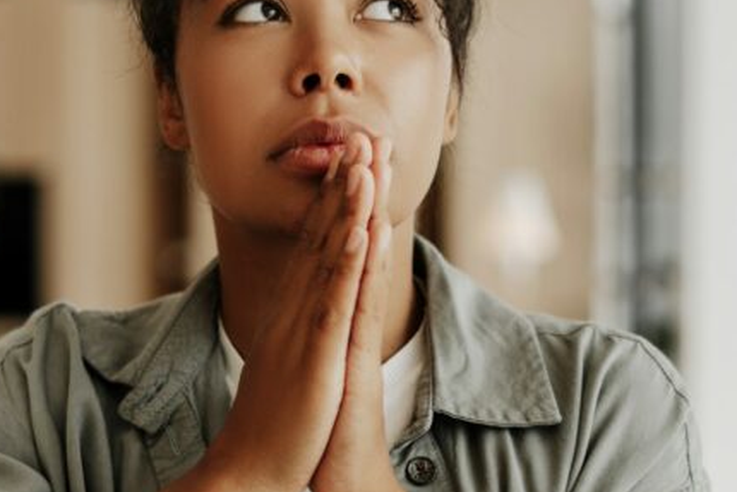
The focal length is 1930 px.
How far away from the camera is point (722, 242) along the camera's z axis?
4.82 m

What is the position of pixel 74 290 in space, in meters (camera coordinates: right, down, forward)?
(-1.16, 0.18, 7.60)

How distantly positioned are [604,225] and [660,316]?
0.74 m

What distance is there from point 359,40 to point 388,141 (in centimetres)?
7

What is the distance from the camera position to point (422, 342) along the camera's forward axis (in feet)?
4.04

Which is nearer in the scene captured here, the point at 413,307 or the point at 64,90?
the point at 413,307

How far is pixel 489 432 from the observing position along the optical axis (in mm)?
1169

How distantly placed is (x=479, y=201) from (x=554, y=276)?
410 millimetres

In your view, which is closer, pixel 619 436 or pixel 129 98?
pixel 619 436

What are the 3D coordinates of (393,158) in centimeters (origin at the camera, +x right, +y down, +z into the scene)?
(1, -5, 112)

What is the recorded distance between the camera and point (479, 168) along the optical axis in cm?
729

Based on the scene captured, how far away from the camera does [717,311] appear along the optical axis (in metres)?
4.81

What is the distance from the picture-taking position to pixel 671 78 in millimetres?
7193

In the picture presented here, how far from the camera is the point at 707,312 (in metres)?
4.82

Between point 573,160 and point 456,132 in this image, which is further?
point 573,160

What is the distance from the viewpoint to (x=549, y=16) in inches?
293

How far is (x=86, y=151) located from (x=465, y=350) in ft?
21.2

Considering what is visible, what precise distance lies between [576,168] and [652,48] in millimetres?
537

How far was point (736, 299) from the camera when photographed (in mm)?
4817

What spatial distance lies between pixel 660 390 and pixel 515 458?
109 millimetres

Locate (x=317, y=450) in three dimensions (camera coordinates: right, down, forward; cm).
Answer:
(-3, 11, 104)
